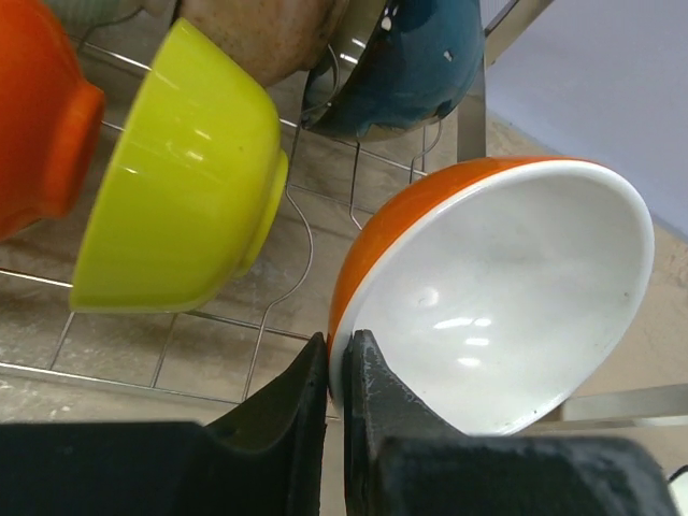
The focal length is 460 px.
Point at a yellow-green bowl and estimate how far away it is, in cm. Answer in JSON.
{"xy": [196, 172], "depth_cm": 13.7}
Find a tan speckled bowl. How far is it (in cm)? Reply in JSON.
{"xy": [272, 32], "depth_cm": 19.2}
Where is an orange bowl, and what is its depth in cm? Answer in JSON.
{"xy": [493, 278], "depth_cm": 17.6}
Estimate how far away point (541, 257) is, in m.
0.170
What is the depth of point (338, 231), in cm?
31.0
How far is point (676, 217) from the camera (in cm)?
50.9
